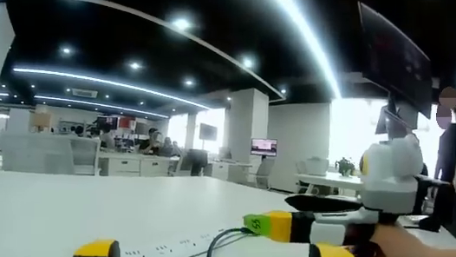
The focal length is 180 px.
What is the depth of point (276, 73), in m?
3.65
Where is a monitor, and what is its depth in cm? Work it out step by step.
Pixel: (262, 146)
Edges: (251, 147), (276, 147)
Size in pixels = 276 - 251 = 25 px
True size ≈ 56.3 cm
Depth = focal length × true size / size in pixels = 180 × 56.3 / 25 = 405.4 cm
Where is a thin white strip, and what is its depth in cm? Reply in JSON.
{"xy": [98, 104], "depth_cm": 512.1}
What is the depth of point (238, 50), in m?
3.08
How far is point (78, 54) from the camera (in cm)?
285.9
